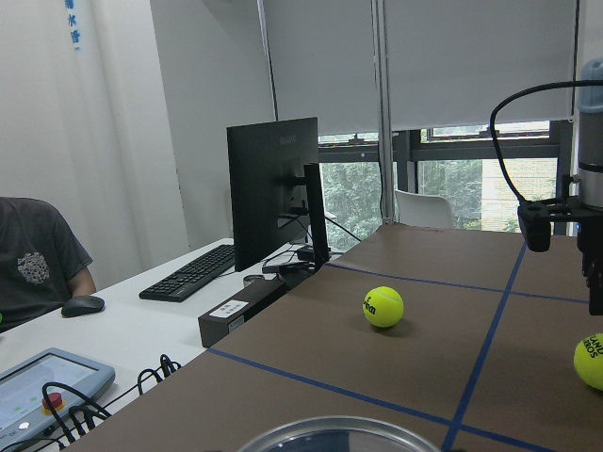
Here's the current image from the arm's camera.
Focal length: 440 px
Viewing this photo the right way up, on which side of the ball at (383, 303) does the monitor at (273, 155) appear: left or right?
left
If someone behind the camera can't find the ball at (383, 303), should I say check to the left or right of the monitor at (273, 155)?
right
